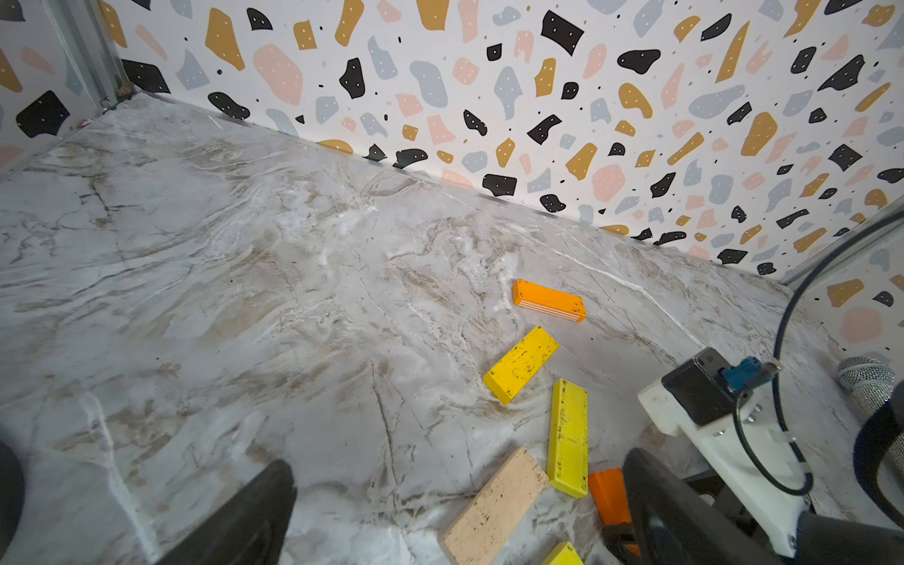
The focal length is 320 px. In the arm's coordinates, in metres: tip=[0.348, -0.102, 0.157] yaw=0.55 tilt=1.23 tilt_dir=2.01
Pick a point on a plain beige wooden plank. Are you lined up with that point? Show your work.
Plain beige wooden plank: at (475, 538)
Spot straight below the gripper: (375, 543)
Error right in the picture ≈ 0.062 m
Error up in the picture ≈ 0.003 m
Picture right, in the arm's axes = (cos(yaw), sin(yaw)) = (cos(0.55), sin(0.55)) = (0.853, 0.523)
Picture up, in the arm's axes = (-sin(yaw), cos(yaw)) = (-0.523, 0.853)
Move = error right · picture right + error up · picture up = 0.062 · (0.853, 0.523) + 0.003 · (-0.523, 0.853) = (0.051, 0.035) m
Target = tip + move = (0.348, -0.102) + (0.051, 0.035) = (0.399, -0.067) m
Length of the move = √(0.051² + 0.035²) = 0.062 m
Lined up (within 0.02 m)? 0.062 ≥ 0.02, so no
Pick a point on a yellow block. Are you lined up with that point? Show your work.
Yellow block: at (522, 361)
Spot straight below the gripper: (375, 543)
Error right in the picture ≈ 0.116 m
Error up in the picture ≈ 0.132 m
Picture right, in the arm's axes = (cos(yaw), sin(yaw)) = (cos(0.55), sin(0.55)) = (0.853, 0.523)
Picture up, in the arm's axes = (-sin(yaw), cos(yaw)) = (-0.523, 0.853)
Move = error right · picture right + error up · picture up = 0.116 · (0.853, 0.523) + 0.132 · (-0.523, 0.853) = (0.030, 0.173) m
Target = tip + move = (0.348, -0.102) + (0.030, 0.173) = (0.378, 0.071) m
Length of the move = √(0.030² + 0.173²) = 0.176 m
Lined up (within 0.02 m)? 0.176 ≥ 0.02, so no
